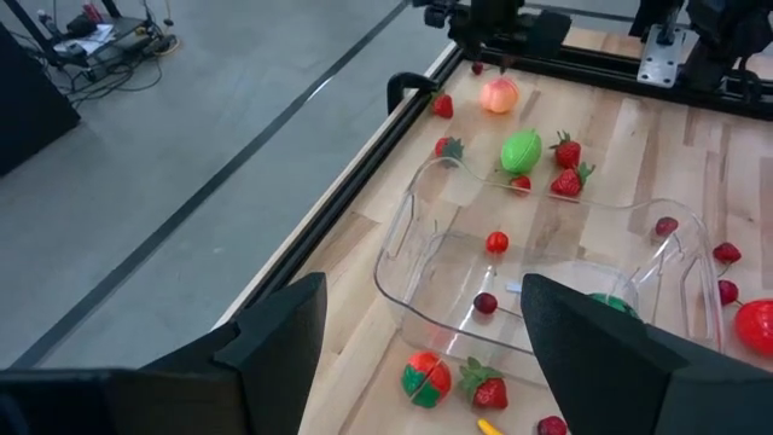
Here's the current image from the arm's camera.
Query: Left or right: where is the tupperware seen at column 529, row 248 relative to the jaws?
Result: Right
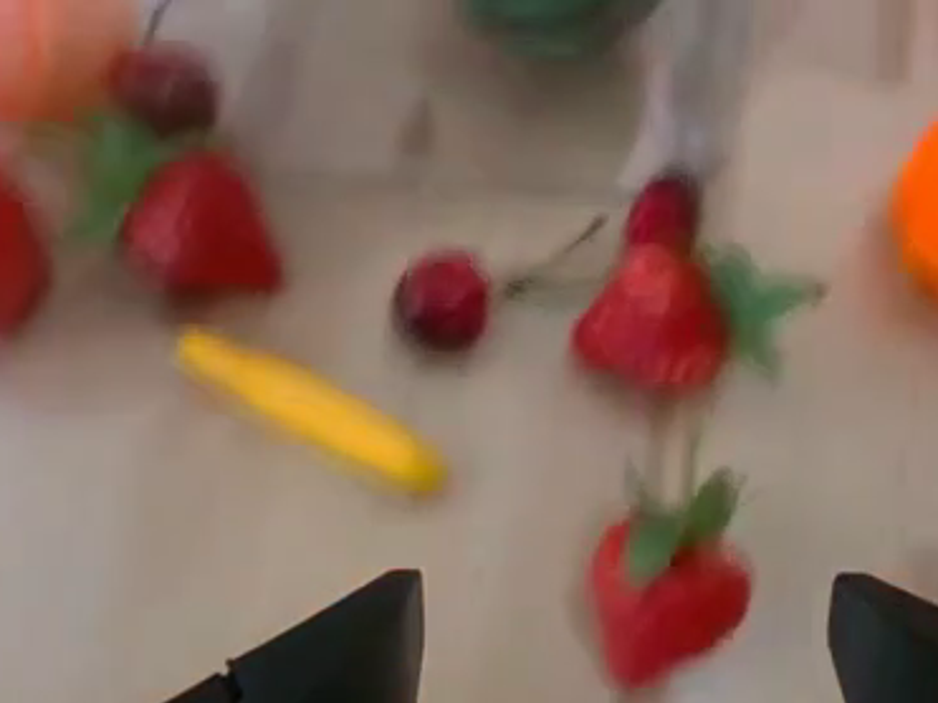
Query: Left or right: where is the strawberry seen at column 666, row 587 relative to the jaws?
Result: Right
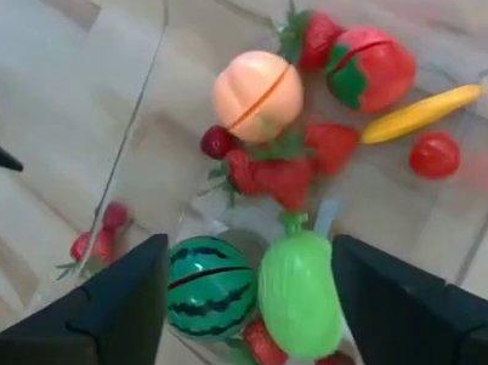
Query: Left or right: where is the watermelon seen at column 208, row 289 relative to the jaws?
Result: Left
